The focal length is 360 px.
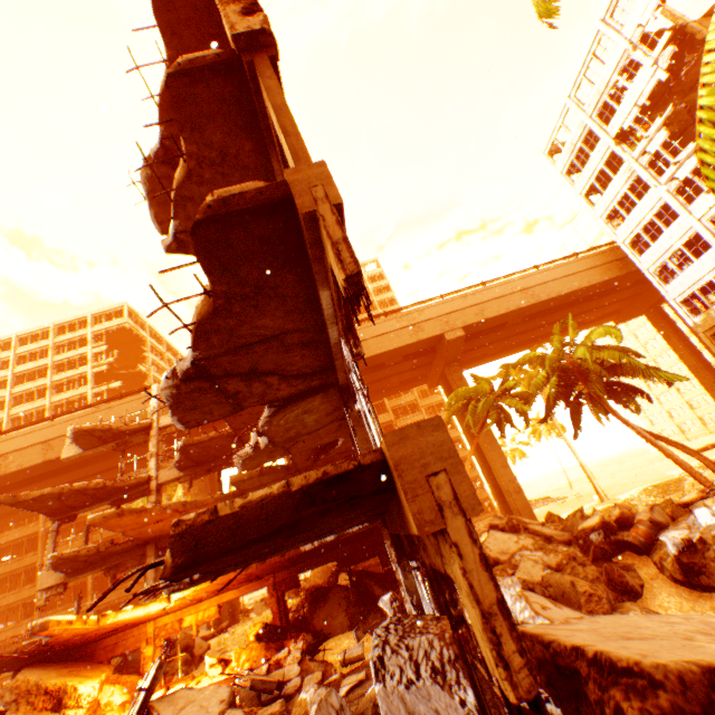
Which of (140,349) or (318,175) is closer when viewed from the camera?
(318,175)

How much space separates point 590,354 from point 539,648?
21319 millimetres

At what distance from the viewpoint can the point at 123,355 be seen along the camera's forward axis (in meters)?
56.1

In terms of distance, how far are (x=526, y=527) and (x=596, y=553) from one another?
311 centimetres

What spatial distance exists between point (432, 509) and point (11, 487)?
41.0 meters

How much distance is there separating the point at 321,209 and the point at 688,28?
3798cm

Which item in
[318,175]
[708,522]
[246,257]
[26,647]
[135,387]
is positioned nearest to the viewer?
[318,175]

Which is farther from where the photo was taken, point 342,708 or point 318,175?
point 342,708

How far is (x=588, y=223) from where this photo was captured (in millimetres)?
72062

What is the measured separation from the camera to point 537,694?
6.31ft

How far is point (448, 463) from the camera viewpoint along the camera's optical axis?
244cm

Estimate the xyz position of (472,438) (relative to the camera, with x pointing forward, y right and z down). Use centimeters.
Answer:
(3266, 1046, 740)

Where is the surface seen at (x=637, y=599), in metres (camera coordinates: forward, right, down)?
(8.84, 6.92, 5.98)

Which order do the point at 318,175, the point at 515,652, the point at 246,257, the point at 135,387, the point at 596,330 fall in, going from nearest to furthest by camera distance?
the point at 515,652 → the point at 318,175 → the point at 246,257 → the point at 596,330 → the point at 135,387

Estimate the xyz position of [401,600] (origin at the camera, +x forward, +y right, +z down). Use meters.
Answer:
(10.72, 1.32, 7.29)

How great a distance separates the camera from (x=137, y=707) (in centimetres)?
732

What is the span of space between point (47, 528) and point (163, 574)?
167 feet

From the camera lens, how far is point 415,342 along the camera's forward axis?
29.9 metres

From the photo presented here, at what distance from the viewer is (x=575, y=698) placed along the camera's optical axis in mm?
3109

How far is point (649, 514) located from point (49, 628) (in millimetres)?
18820

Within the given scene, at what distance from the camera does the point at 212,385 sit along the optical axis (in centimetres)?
652

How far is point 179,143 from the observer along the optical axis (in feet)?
27.7

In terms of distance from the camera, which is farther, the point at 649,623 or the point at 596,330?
the point at 596,330
